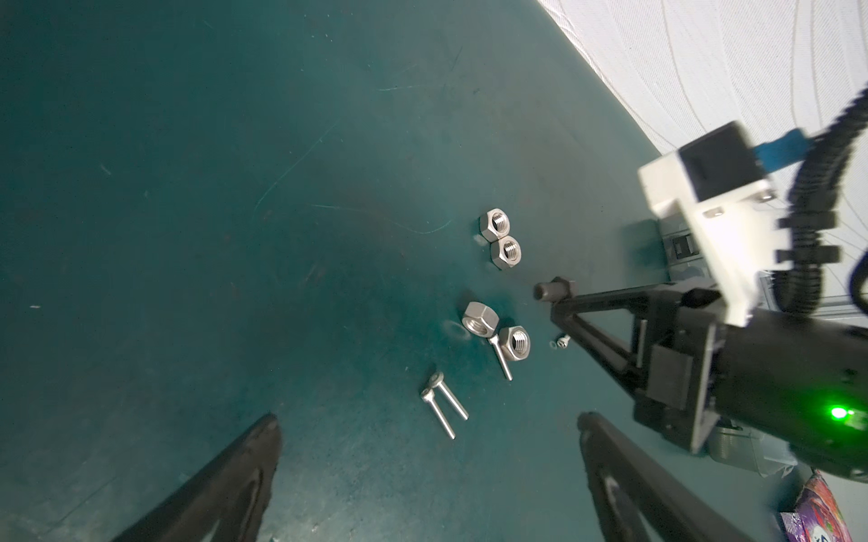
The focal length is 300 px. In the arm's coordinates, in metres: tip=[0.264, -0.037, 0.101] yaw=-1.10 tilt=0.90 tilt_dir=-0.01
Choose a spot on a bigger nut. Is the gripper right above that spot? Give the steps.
Bigger nut: at (480, 319)
Where the gripper would land: (343, 405)
Gap right in the picture ~ 0.083 m
Gap up in the picture ~ 0.046 m
Picture right, in the arm's axes = (cos(yaw), sin(yaw)) = (cos(-1.10), sin(-1.10)) = (0.454, -0.891)
Picture up, in the arm's axes = (-sin(yaw), cos(yaw)) = (0.891, 0.454)
Move = gap right * picture right + gap up * picture up = 0.083 * (0.454, -0.891) + 0.046 * (0.891, 0.454) = (0.079, -0.053) m
Goal = tip + move = (0.264, -0.037) + (0.079, -0.053) = (0.343, -0.090) m
Distance to move = sqrt(0.079**2 + (-0.053)**2) = 0.095 m
Lined up (within 0.02 m)? 0.095 >= 0.02, so no
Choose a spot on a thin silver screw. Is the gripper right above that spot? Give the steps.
Thin silver screw: at (435, 382)
Where the gripper would land: (343, 405)
Gap right in the picture ~ 0.060 m
Gap up in the picture ~ 0.009 m
Picture right, in the arm's axes = (cos(yaw), sin(yaw)) = (cos(-1.10), sin(-1.10)) = (0.454, -0.891)
Picture up, in the arm's axes = (-sin(yaw), cos(yaw)) = (0.891, 0.454)
Move = gap right * picture right + gap up * picture up = 0.060 * (0.454, -0.891) + 0.009 * (0.891, 0.454) = (0.035, -0.049) m
Goal = tip + move = (0.264, -0.037) + (0.035, -0.049) = (0.299, -0.086) m
Distance to move = sqrt(0.035**2 + (-0.049)**2) = 0.060 m
Lined up (within 0.02 m)? 0.060 >= 0.02, so no
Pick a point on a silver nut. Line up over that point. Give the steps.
Silver nut: at (513, 335)
Where the gripper would land: (343, 405)
Gap right in the picture ~ 0.123 m
Gap up in the picture ~ 0.038 m
Picture right, in the arm's axes = (cos(yaw), sin(yaw)) = (cos(-1.10), sin(-1.10)) = (0.454, -0.891)
Picture up, in the arm's axes = (-sin(yaw), cos(yaw)) = (0.891, 0.454)
Move = gap right * picture right + gap up * picture up = 0.123 * (0.454, -0.891) + 0.038 * (0.891, 0.454) = (0.090, -0.092) m
Goal = tip + move = (0.264, -0.037) + (0.090, -0.092) = (0.354, -0.129) m
Distance to move = sqrt(0.090**2 + (-0.092)**2) = 0.129 m
Lined up before the move (within 0.02 m)? 0.129 >= 0.02, so no
